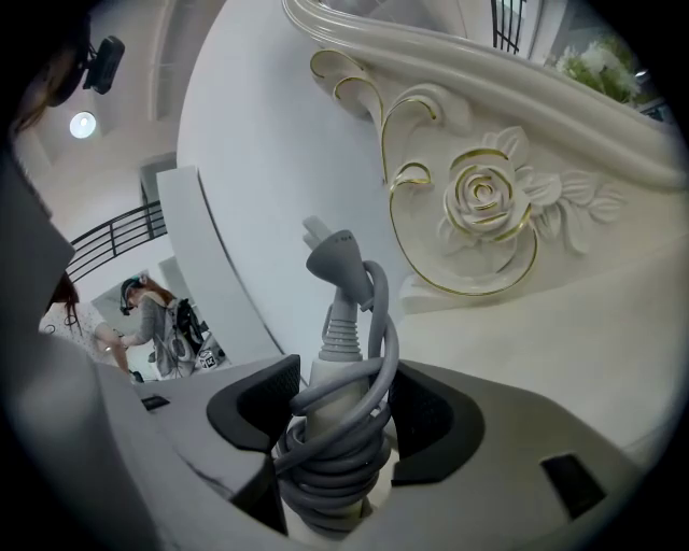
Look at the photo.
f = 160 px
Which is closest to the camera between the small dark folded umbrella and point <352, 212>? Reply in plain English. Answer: I can't find the small dark folded umbrella in this picture.
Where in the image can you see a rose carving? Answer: <484, 203>
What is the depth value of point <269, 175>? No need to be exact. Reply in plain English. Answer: Its depth is about 11 inches.
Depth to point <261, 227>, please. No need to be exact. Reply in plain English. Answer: Depth: 16 inches.
